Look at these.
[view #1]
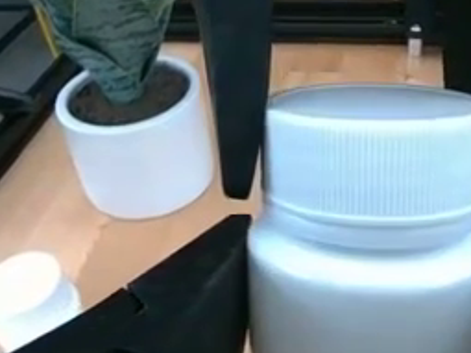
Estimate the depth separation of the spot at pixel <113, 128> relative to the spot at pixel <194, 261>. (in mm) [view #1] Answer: 276 millimetres
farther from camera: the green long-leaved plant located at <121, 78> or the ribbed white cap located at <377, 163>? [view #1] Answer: the green long-leaved plant
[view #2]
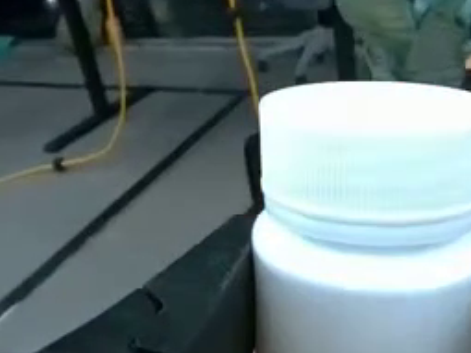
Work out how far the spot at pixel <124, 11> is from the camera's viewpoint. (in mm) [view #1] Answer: 320 millimetres
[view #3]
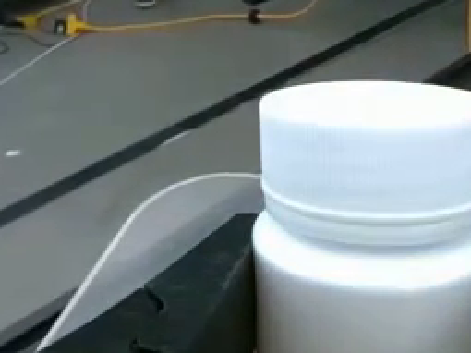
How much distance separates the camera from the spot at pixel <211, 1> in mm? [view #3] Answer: 2656 millimetres
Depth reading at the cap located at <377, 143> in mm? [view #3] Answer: 82 millimetres
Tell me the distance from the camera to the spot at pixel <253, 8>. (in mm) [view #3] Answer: 2521 millimetres
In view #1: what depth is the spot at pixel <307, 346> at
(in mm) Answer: 88 millimetres
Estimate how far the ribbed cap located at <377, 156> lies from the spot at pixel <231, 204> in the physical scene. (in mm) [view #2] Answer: 1977 millimetres
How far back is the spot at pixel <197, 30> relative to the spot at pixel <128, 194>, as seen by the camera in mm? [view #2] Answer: 1406 millimetres
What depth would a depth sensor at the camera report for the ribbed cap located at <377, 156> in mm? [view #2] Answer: 82 millimetres
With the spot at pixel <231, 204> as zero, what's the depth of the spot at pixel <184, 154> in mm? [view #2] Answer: 400 millimetres
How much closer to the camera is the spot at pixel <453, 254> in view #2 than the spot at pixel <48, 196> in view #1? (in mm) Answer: 347 millimetres
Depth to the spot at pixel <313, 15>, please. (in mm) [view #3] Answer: 2446 millimetres
